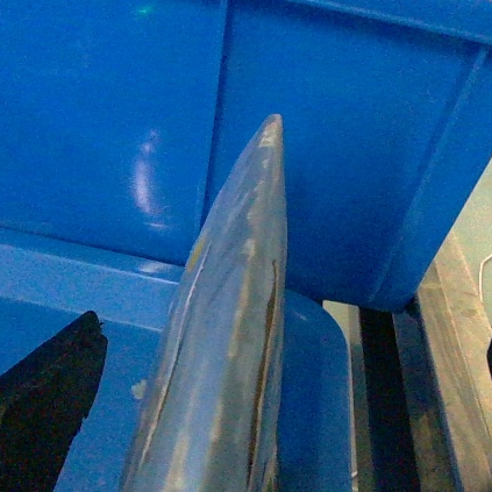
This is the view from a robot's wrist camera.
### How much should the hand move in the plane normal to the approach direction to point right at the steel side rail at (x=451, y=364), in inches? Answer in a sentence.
Aligning the claw with the steel side rail at (x=451, y=364) in the gripper's own frame takes 3.5 inches to the right and 4.4 inches down.

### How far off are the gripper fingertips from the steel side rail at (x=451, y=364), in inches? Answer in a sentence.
The gap between the jaw tips and the steel side rail at (x=451, y=364) is about 6.7 inches.

